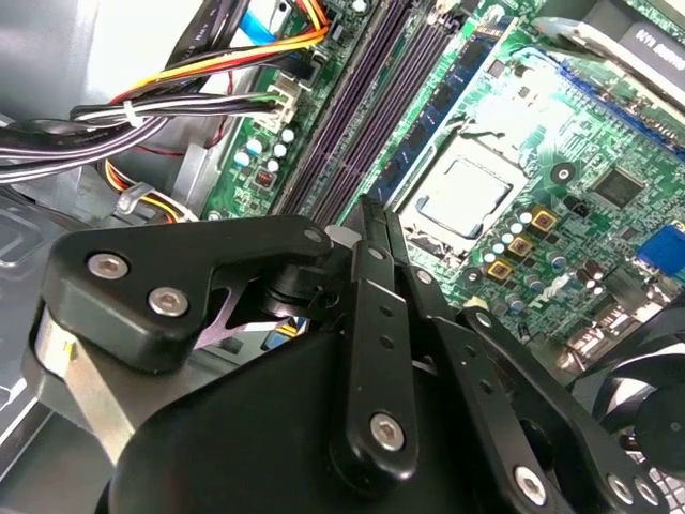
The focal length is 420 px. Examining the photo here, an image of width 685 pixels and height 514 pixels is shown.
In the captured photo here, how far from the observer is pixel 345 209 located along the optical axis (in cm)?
23.2

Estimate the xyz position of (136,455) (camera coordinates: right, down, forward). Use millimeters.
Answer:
(-26, 26, 53)

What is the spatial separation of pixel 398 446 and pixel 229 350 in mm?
270

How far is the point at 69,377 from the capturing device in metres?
0.073

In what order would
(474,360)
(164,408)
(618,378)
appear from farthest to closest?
(618,378) > (474,360) > (164,408)

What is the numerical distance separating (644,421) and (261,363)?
188 millimetres

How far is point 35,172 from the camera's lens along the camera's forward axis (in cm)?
16.0

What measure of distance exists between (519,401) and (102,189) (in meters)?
0.226

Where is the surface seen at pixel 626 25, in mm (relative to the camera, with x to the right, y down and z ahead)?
(85, -68, 124)

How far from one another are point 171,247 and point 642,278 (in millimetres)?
262

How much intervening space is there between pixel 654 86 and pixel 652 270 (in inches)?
5.85

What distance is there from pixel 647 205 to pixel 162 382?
0.251 meters

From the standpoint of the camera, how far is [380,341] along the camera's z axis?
0.274 ft

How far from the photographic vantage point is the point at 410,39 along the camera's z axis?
0.609 ft

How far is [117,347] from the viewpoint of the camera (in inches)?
2.70

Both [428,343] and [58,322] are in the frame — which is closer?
[58,322]

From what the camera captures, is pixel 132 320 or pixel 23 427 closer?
pixel 132 320

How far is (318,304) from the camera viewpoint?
112 mm

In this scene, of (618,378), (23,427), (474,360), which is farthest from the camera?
(618,378)

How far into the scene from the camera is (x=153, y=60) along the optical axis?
0.216 metres

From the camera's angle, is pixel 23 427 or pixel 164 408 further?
pixel 23 427

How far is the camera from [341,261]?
4.75 inches

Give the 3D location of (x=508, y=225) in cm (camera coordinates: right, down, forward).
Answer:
(9.1, -1.6, 23.0)
